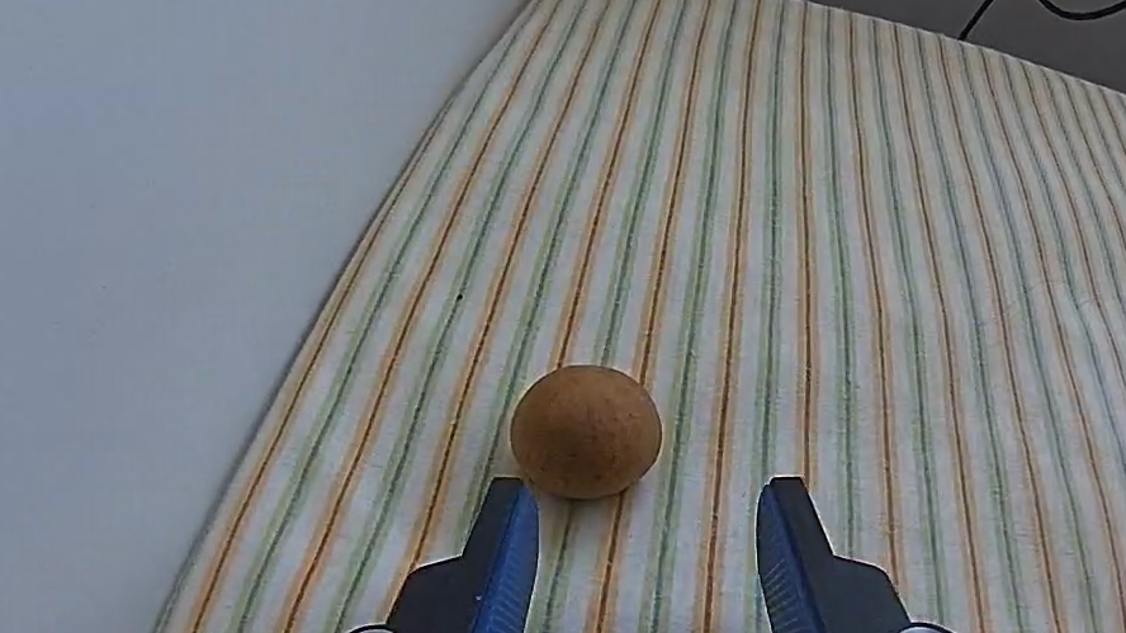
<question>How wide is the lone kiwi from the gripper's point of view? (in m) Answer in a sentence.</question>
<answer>It's about 0.029 m across.</answer>
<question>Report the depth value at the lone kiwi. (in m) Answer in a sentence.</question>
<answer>The camera is 0.138 m from the lone kiwi.</answer>
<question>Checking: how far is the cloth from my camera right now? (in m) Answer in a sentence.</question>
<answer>The camera is 0.195 m from the cloth.</answer>
